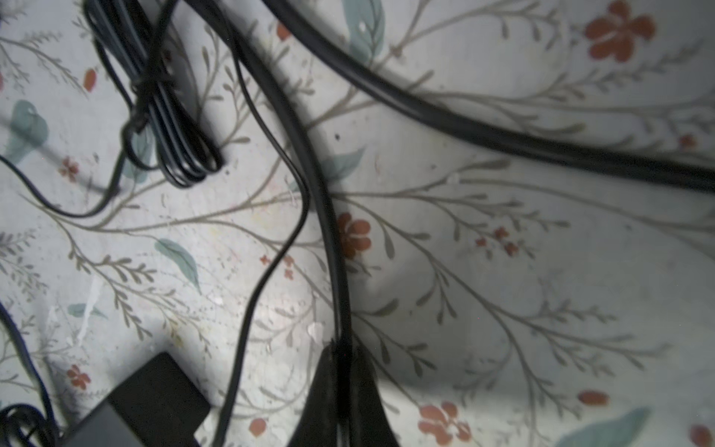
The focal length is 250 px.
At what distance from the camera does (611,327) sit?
78 mm

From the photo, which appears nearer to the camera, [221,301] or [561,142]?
[561,142]

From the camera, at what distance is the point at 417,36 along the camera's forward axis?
7.5 centimetres

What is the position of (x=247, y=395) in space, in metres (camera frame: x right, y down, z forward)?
(-0.043, 0.073, 0.111)

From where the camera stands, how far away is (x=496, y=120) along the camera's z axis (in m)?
0.074

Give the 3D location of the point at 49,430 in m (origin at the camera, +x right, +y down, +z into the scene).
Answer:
(-0.150, 0.102, 0.127)

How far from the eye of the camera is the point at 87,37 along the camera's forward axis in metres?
0.096

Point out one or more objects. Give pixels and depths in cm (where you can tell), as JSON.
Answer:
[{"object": "power adapter", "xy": [147, 402], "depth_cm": 10.0}, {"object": "black cable", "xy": [333, 240]}]

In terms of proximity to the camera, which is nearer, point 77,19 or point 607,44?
point 607,44

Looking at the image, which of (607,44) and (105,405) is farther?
(105,405)

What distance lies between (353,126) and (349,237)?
0.035m

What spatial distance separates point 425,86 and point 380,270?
0.189ft

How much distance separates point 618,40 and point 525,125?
0.028 metres

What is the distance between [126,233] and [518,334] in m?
0.157

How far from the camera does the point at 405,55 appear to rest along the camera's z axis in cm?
7.6

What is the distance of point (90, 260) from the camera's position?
11.6cm

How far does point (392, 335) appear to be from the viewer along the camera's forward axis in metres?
0.093

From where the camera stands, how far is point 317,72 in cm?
8.2
